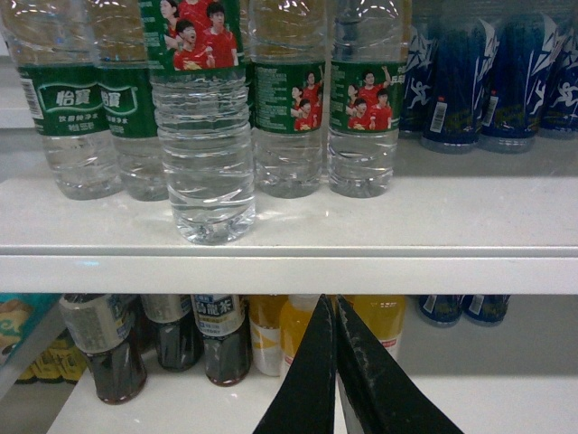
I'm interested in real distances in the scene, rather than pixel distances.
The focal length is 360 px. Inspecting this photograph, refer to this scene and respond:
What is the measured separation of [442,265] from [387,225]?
0.176 feet

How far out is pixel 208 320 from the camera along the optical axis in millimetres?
435

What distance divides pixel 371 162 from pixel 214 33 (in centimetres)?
17.7

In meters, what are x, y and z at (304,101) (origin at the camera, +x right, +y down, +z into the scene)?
(0.007, -0.101, 0.291)

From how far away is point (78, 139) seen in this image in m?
0.308

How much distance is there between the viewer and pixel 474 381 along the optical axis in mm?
512

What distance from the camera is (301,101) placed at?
29.0 centimetres

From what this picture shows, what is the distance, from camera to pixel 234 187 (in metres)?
0.257

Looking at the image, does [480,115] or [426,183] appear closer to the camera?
[426,183]

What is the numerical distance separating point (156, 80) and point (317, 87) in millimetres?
133

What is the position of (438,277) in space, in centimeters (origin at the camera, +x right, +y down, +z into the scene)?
(10.6, 3.8, 26.8)

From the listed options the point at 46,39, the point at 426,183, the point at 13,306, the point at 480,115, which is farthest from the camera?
the point at 13,306

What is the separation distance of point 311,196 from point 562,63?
0.397 m

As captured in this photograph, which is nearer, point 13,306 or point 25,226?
point 25,226

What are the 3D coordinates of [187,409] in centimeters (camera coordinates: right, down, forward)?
(-14.3, 24.0, 47.0)

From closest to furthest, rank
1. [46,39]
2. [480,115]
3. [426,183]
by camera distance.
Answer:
1. [46,39]
2. [426,183]
3. [480,115]

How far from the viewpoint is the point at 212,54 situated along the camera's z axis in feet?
0.661

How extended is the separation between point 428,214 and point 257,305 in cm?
24.4

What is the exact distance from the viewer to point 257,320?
46.1 centimetres

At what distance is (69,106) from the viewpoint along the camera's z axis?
29.3cm

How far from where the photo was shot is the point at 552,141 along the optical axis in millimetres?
493

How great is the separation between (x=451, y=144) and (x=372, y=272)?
0.851 ft

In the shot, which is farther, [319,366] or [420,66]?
[420,66]
